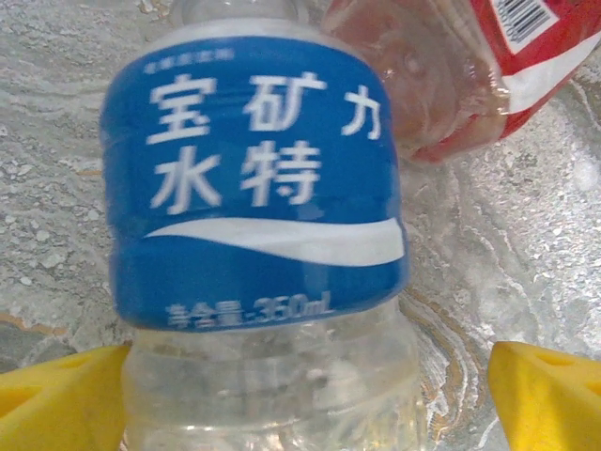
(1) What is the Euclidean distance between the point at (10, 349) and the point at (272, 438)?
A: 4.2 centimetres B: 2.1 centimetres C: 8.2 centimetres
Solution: C: 8.2 centimetres
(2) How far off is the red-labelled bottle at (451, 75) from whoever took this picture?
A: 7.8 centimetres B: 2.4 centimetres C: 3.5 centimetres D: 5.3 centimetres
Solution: A: 7.8 centimetres
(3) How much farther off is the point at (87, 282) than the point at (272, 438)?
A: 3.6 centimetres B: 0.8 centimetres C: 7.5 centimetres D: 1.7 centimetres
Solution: A: 3.6 centimetres
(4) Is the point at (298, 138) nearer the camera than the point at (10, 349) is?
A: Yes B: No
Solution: A: Yes
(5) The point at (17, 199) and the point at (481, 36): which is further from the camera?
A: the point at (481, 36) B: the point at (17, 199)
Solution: B: the point at (17, 199)
